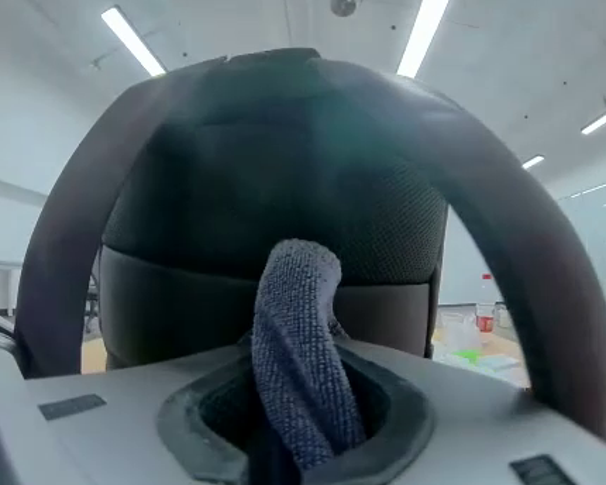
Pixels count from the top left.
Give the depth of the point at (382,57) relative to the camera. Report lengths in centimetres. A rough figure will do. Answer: 220 cm.
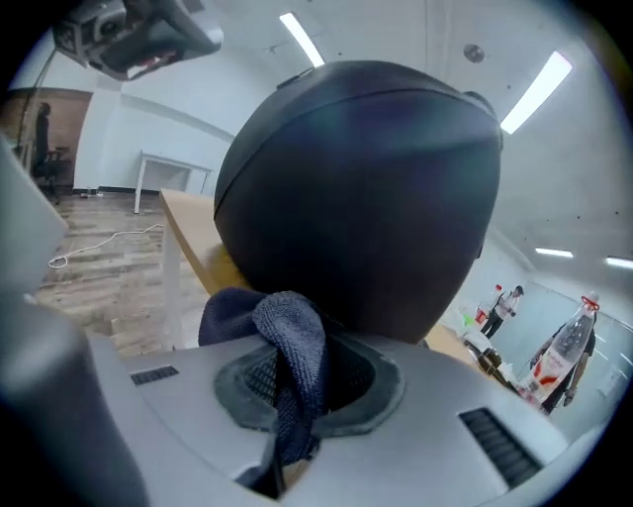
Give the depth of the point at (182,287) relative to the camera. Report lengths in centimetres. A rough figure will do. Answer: 87 cm.
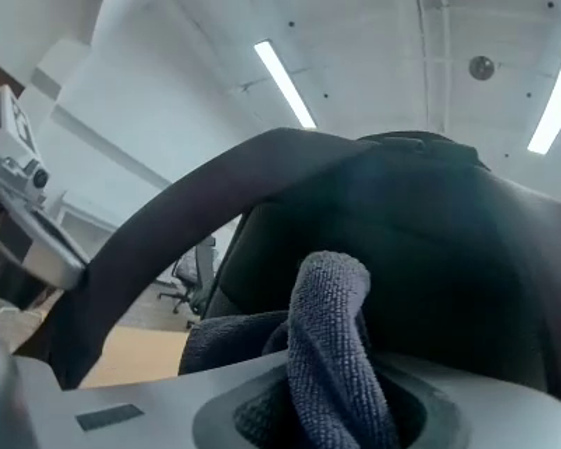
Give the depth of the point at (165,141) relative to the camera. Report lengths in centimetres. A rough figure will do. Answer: 287 cm.
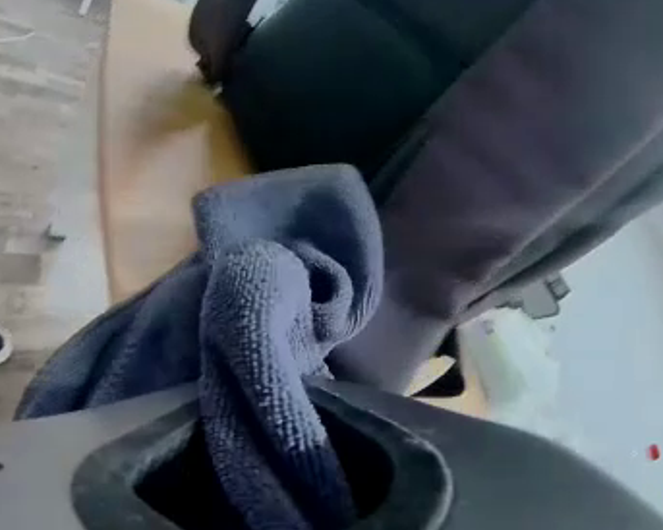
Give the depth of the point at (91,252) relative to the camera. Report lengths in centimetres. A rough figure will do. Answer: 72 cm.
